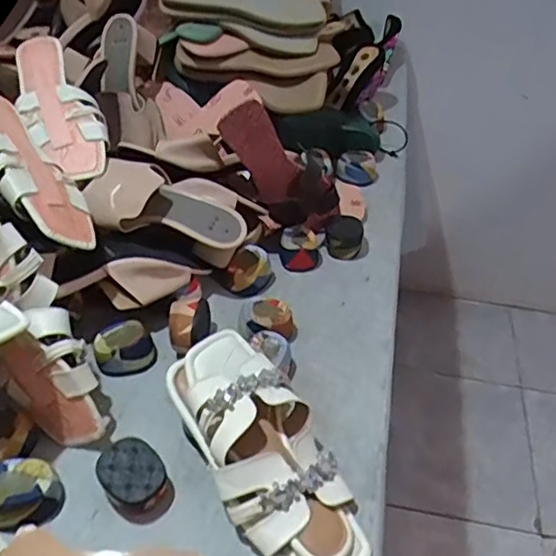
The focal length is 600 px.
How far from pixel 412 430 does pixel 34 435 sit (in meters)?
1.07

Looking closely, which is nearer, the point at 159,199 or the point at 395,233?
the point at 159,199

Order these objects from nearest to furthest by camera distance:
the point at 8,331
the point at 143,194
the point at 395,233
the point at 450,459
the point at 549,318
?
the point at 8,331, the point at 143,194, the point at 395,233, the point at 450,459, the point at 549,318

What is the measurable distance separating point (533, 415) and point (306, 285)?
3.490ft

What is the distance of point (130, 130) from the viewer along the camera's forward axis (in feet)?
2.58

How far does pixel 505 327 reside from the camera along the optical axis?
171.5 centimetres

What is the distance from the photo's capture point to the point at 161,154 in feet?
2.33

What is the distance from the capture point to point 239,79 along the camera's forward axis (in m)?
0.82

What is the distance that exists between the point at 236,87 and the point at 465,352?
1.11 meters

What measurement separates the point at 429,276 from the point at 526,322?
1.009ft

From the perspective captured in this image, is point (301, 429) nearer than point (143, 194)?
Yes

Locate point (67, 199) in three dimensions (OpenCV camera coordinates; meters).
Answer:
(-0.215, -0.080, 0.618)

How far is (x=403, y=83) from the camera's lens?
3.723 feet

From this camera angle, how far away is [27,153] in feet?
2.02

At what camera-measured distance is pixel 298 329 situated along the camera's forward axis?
2.307ft

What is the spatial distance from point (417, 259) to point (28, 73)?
122.4 centimetres

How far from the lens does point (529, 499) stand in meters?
1.39

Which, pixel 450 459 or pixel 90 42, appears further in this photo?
pixel 450 459

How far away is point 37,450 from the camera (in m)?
0.59

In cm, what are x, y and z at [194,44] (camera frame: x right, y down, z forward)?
(-11.6, -32.3, 82.5)

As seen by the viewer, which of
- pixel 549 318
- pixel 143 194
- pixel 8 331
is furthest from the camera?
pixel 549 318

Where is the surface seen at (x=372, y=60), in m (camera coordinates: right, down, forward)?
(0.158, -0.364, 0.985)

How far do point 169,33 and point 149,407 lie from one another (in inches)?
20.29
